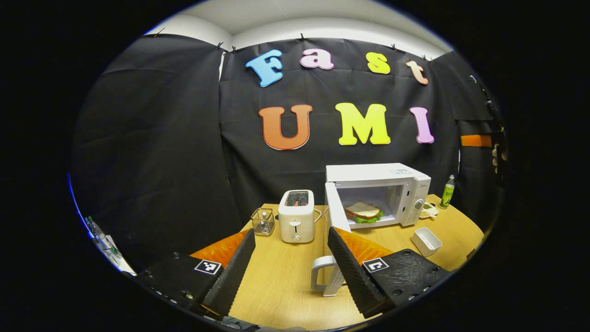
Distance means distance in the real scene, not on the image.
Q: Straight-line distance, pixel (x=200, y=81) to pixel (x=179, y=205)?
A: My estimate is 75.7 cm.
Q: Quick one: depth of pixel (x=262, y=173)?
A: That's 81.3 cm.
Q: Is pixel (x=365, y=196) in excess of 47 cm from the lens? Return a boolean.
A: True
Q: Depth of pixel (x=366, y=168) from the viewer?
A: Estimated at 55.2 cm.
